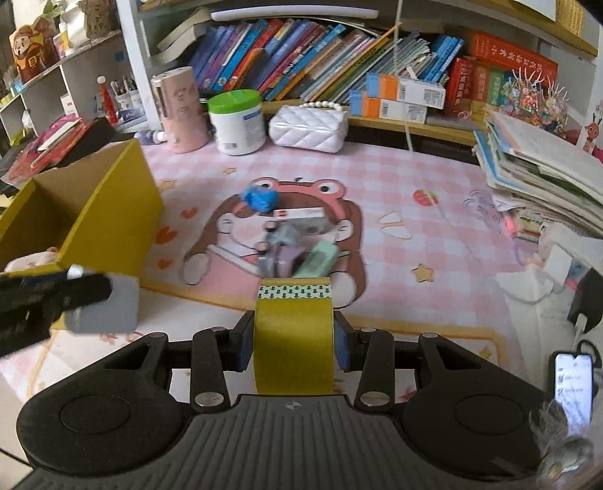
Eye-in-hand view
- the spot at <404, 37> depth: 38.2 cm
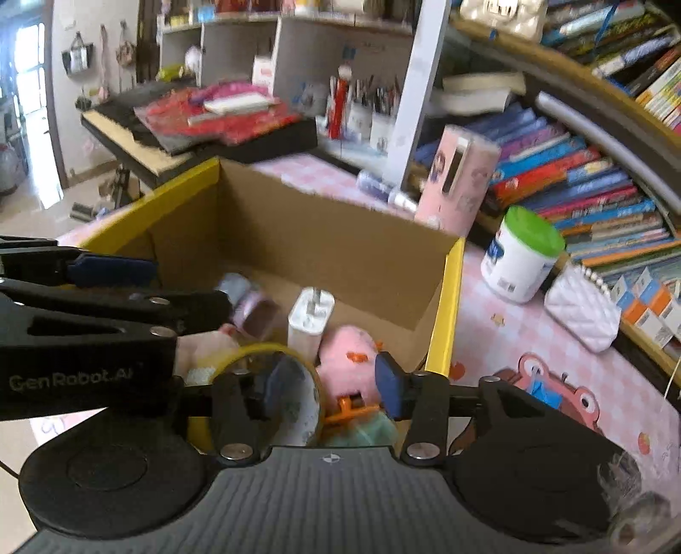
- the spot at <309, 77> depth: 72.2 cm
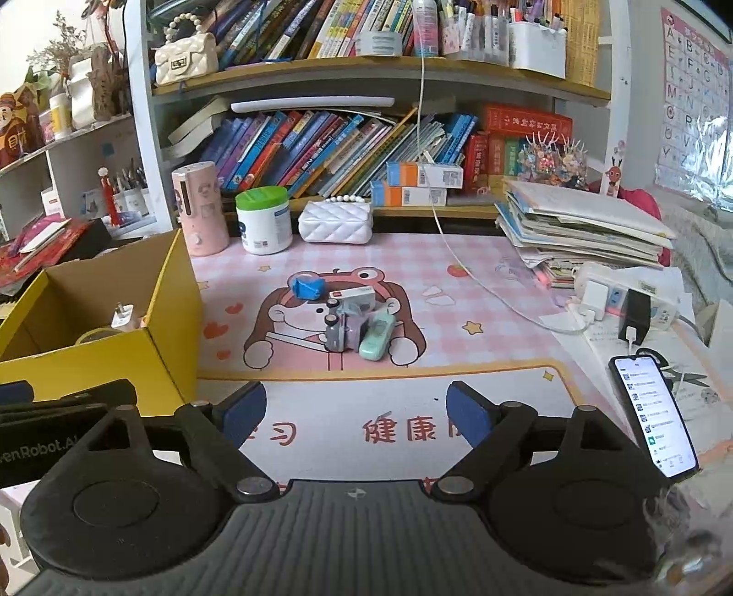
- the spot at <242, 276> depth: 52.1 cm
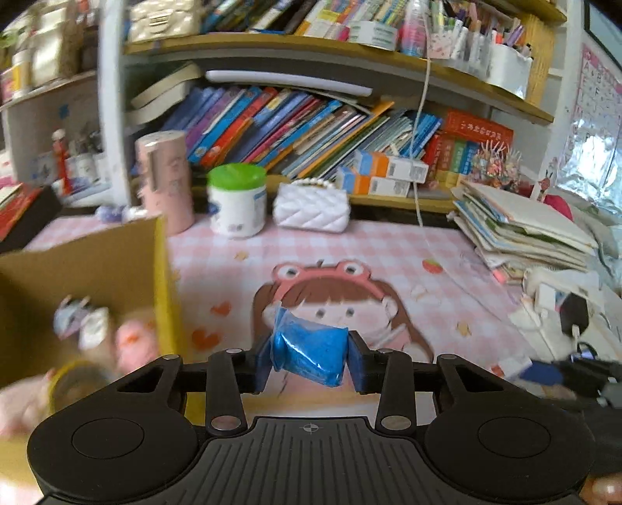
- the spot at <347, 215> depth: 46.8 cm
